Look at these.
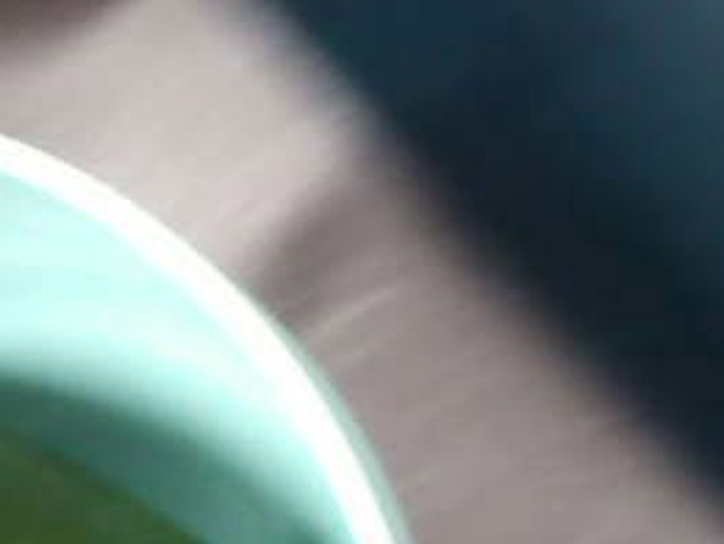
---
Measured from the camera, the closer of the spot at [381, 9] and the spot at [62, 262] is the spot at [62, 262].
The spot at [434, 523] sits 23cm from the camera.
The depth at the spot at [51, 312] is 15cm.
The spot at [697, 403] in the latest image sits 22cm from the camera.
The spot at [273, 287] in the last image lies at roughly 23cm from the camera.
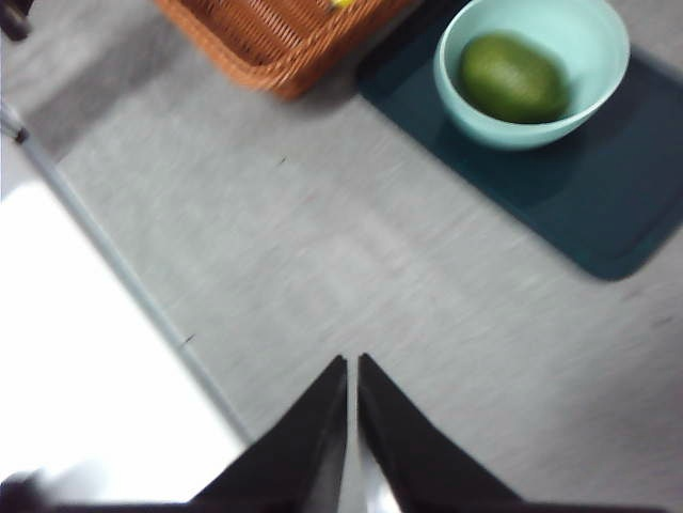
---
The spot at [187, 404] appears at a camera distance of 35cm.
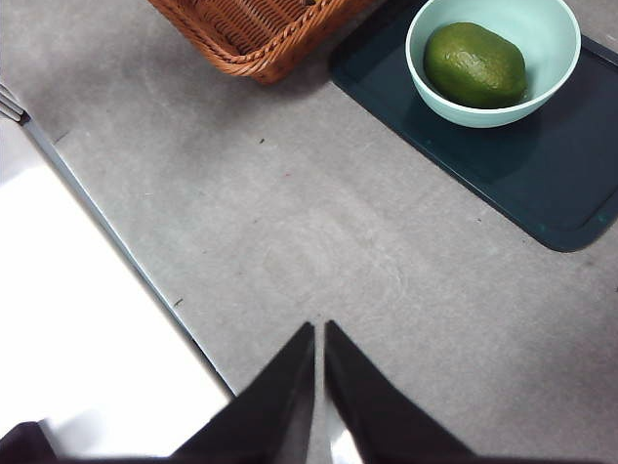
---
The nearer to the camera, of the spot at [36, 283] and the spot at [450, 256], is the spot at [450, 256].
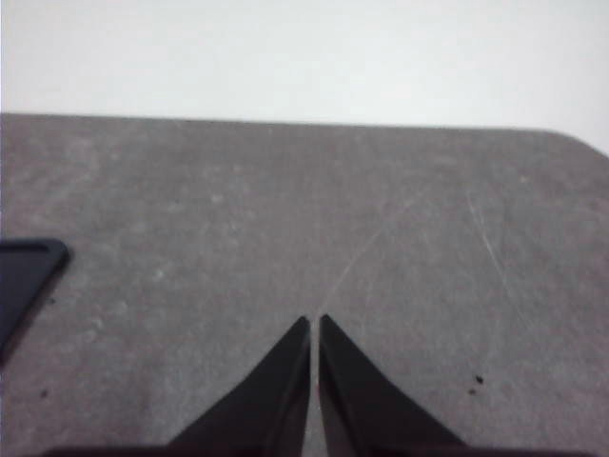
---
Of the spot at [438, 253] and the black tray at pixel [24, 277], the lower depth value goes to the black tray at pixel [24, 277].
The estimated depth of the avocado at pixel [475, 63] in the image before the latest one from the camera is 32cm.
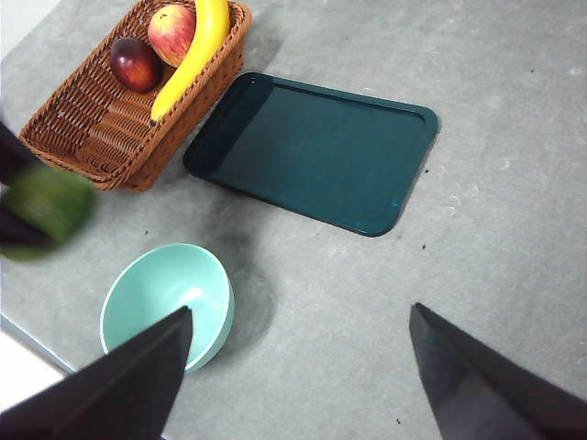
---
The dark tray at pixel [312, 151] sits 46cm from the camera.
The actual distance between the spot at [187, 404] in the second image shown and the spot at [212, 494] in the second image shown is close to 31cm.
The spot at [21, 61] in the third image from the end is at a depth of 50cm.
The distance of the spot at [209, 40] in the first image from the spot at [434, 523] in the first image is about 10cm.
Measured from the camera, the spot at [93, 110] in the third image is 45cm away.
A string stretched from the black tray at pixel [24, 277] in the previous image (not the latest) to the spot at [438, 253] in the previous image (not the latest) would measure 34cm.
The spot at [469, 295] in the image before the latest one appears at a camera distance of 34cm.
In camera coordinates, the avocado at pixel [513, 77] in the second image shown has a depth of 33cm.
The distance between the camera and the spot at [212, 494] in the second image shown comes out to 7cm.
